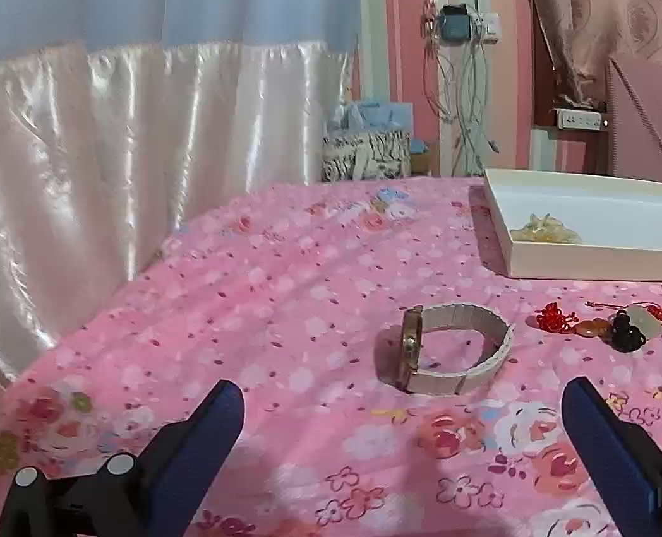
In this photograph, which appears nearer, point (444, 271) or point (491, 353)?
point (491, 353)

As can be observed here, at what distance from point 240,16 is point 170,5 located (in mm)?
131

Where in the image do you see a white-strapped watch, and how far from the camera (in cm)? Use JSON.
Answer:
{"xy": [444, 349], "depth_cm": 23.6}

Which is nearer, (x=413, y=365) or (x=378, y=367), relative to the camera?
(x=413, y=365)

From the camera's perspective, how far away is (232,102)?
0.547m

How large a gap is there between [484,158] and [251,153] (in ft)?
2.535

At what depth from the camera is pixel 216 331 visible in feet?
0.886

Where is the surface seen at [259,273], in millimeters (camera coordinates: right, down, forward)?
(-61, 4, 328)

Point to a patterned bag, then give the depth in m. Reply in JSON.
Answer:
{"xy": [366, 153], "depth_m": 0.783}

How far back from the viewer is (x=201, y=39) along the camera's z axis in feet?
1.422

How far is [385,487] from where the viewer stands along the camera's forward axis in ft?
0.508

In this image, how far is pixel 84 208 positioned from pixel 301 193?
1.064ft

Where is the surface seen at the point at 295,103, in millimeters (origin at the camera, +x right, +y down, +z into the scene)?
(-68, -281, 628)

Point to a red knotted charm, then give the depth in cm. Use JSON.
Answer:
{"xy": [602, 320], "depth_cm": 22.5}

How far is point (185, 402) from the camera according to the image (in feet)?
0.708

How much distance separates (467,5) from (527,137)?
0.452 meters

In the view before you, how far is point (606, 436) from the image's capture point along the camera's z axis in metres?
0.068

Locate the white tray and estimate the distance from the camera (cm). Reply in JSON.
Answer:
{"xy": [640, 257], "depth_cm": 25.7}

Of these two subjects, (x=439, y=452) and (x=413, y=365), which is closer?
(x=439, y=452)

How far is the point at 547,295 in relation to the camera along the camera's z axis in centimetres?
27.2

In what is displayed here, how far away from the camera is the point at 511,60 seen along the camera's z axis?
945mm
